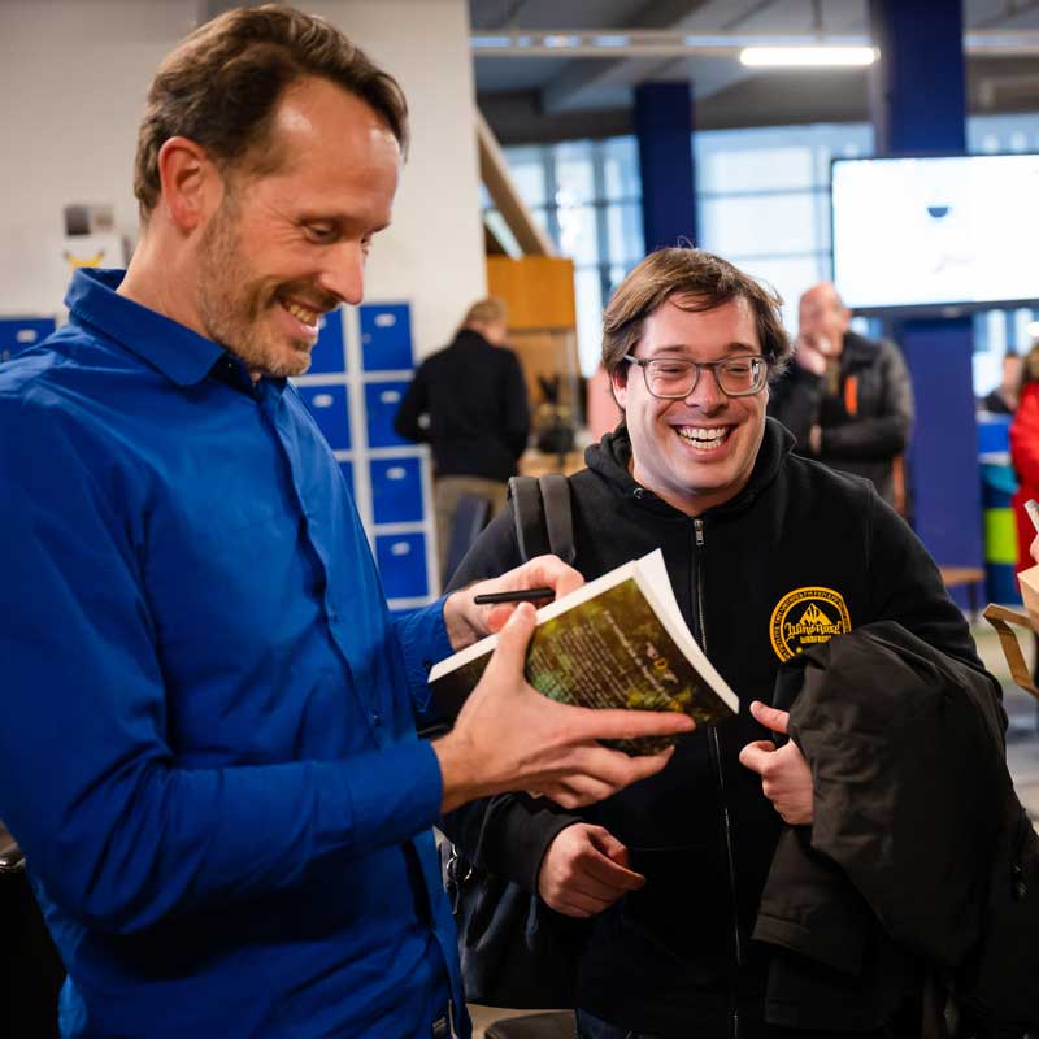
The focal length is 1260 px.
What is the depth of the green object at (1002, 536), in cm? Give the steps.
Edge pixels: (999, 507), (1001, 564)
True span ≈ 38.7 cm
Span in the image = sqrt((1001 - 999)^2 + (564 - 507)^2) = 57 px
Depth = focal length * true span / span in the image = 1260 * 38.7 / 57 = 855.5 cm
